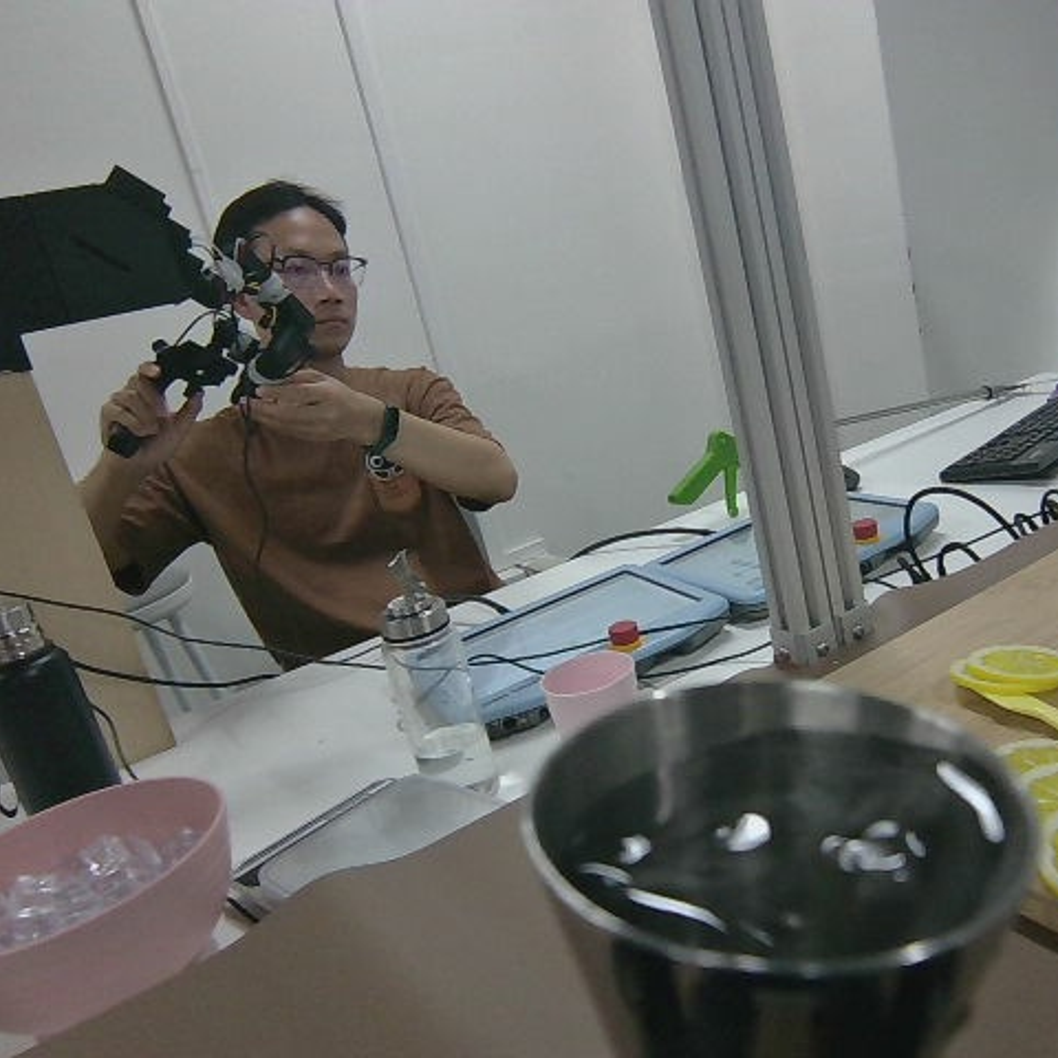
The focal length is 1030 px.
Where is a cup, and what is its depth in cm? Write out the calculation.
Pixel: (596, 682)
Opposite edges: (550, 708), (632, 661)
Size in pixels = √((632 − 550)² + (708 − 661)²) = 95 px
Actual size ≈ 7.6 cm
Depth = focal length × actual size ÷ size in pixels = 1030 × 7.6 ÷ 95 = 82.4 cm
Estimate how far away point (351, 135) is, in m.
2.332
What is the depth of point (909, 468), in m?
1.477
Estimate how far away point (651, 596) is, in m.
1.086
